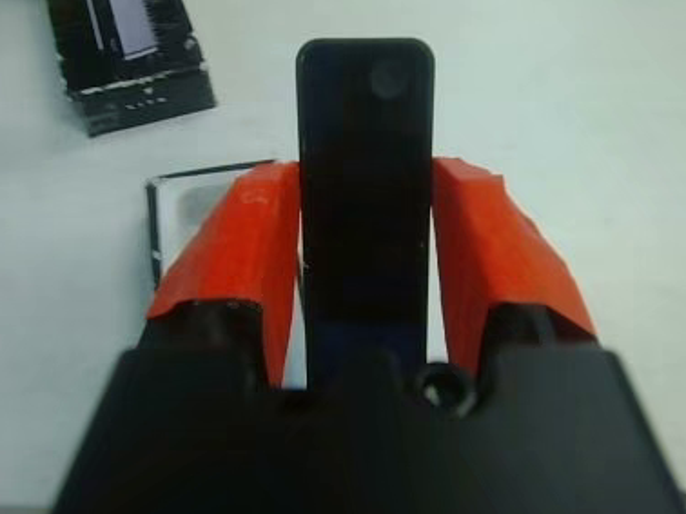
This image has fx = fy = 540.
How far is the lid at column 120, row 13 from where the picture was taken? Roughly 22.6 centimeters.
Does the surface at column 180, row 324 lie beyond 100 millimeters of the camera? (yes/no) no
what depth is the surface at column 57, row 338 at It's about 19.5 centimeters away.
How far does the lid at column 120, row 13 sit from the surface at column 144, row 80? About 3.9 centimeters, straight-line.
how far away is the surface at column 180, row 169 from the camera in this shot Roughly 22.5 centimeters.
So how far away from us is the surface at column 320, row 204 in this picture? Maybe 12.0 centimeters.
